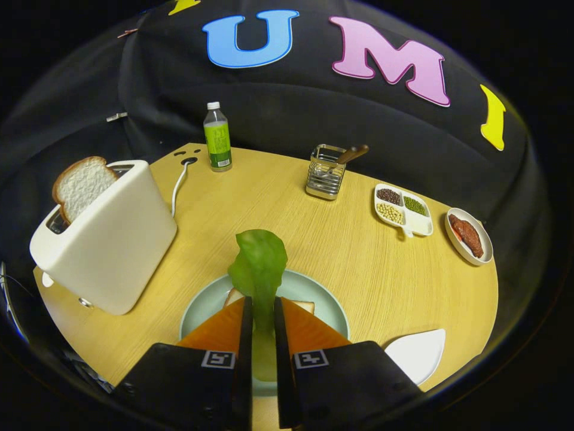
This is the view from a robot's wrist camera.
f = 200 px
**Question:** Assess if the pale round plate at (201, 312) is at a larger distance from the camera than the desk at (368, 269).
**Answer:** no

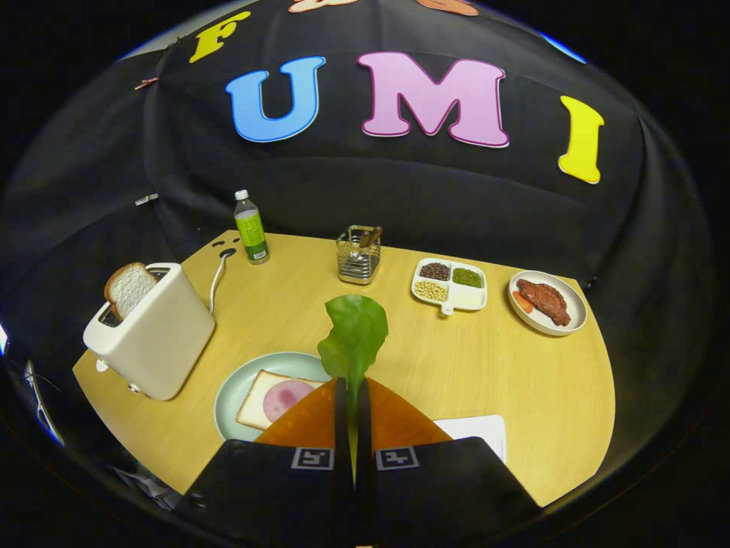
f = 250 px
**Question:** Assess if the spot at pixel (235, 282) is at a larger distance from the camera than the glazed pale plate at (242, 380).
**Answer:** yes

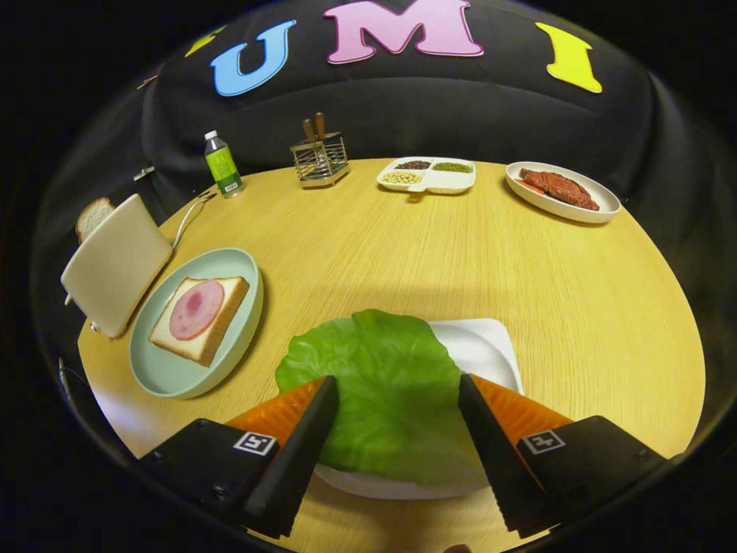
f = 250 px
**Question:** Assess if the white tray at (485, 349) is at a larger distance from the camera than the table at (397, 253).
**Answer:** no

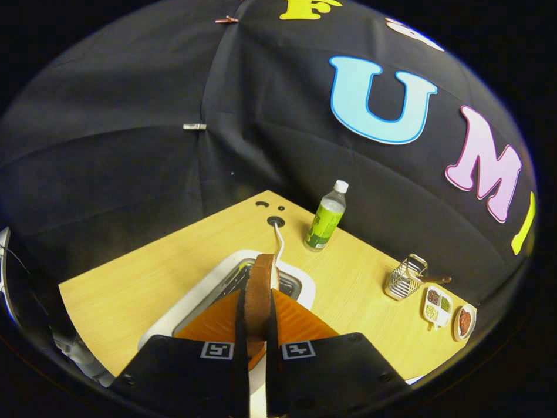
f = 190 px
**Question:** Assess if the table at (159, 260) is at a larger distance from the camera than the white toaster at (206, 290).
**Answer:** yes

